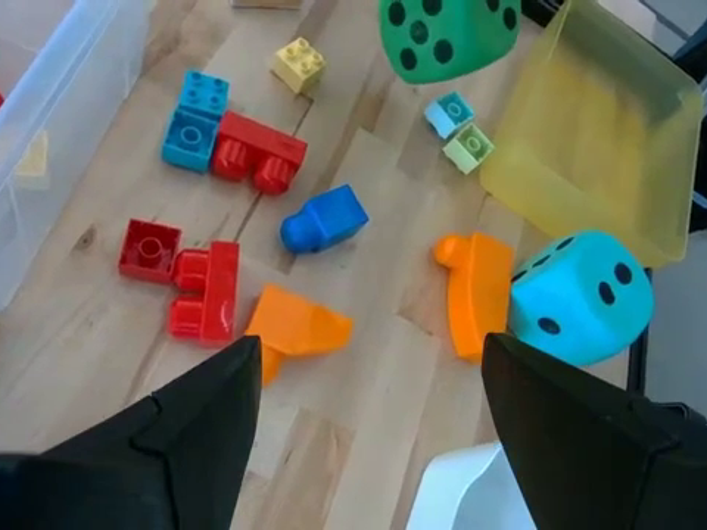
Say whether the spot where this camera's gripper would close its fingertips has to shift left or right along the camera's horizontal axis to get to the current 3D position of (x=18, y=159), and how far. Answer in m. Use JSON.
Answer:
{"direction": "left", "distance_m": 0.126}

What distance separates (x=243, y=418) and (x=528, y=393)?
5.3 centimetres

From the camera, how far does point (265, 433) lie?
11.82 inches

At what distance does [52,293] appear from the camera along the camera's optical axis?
0.911 ft

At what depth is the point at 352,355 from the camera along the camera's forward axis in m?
0.341

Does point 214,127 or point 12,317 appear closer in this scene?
point 12,317

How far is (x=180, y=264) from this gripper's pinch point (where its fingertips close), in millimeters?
215

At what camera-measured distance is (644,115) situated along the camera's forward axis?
1.927 ft

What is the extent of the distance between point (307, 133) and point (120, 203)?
0.157 m

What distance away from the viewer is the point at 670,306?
191.4 cm

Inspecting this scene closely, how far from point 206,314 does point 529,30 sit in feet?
1.674

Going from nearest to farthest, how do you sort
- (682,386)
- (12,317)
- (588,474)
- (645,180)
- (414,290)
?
(588,474) < (12,317) < (414,290) < (645,180) < (682,386)

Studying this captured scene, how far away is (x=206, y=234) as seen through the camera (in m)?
0.328

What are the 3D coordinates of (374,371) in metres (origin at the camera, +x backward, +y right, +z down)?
(-0.344, 0.015, 0.077)

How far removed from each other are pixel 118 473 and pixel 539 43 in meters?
0.582

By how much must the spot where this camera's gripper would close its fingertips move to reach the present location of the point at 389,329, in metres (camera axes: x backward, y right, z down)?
(-0.251, 0.021, 0.028)

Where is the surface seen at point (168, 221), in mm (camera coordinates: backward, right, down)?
(-321, -127, -30)

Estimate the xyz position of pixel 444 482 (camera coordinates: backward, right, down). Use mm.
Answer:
(-303, 57, 138)

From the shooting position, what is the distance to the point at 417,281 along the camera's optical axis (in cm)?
38.4

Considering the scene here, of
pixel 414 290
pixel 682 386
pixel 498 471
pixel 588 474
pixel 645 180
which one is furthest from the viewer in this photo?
pixel 682 386

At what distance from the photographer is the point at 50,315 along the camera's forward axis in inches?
10.77

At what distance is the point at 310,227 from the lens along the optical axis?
1.085 ft

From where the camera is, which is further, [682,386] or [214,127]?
[682,386]

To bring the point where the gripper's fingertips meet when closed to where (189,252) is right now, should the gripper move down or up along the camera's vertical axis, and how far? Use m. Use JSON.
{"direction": "up", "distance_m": 0.028}

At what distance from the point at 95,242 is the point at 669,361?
80.84 inches

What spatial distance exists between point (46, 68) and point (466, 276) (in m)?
0.294

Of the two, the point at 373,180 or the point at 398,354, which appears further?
the point at 373,180
